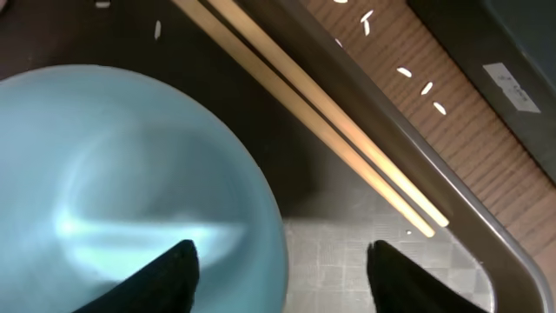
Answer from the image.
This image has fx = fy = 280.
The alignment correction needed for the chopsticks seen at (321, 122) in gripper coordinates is 1.9cm to the right and 3.2cm up.
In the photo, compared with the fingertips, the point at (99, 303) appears lower.
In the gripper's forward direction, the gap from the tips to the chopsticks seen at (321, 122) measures 4.6cm.
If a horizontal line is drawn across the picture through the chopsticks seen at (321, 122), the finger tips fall below it.
